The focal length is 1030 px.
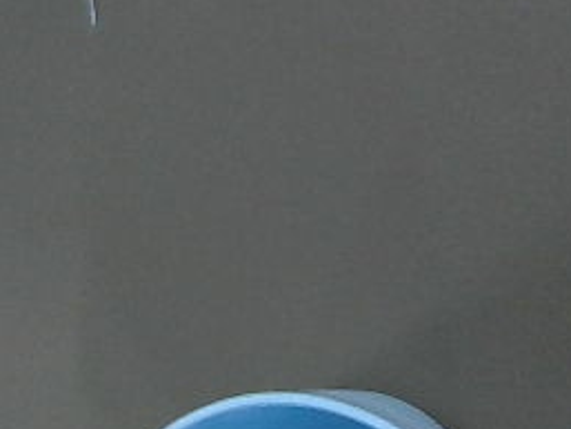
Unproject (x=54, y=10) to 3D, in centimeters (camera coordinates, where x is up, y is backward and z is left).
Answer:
(5.7, -28.0, 6.4)

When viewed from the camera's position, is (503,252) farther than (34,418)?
No

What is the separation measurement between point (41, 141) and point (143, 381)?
0.07 m

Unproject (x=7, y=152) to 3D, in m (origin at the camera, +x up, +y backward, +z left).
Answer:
(0.017, -0.281, 0.077)

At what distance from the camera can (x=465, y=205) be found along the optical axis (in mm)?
253

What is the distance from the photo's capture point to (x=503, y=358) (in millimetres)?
250

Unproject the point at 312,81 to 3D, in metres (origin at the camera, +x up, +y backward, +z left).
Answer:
(0.034, -0.263, -0.007)

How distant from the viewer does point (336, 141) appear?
0.26 metres

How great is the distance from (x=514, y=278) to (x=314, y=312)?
0.05 metres

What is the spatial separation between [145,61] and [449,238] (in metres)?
0.09

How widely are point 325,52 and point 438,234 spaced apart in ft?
0.18

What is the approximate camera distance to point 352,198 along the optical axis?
10.21 inches

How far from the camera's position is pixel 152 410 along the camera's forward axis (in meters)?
0.27

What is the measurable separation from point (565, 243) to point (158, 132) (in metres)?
0.11

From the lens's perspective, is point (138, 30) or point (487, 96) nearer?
point (487, 96)

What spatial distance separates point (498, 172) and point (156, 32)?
0.10 m

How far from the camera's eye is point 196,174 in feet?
0.88

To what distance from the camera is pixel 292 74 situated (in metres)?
0.26

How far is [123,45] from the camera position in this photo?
27.5 cm

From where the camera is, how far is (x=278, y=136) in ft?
0.87
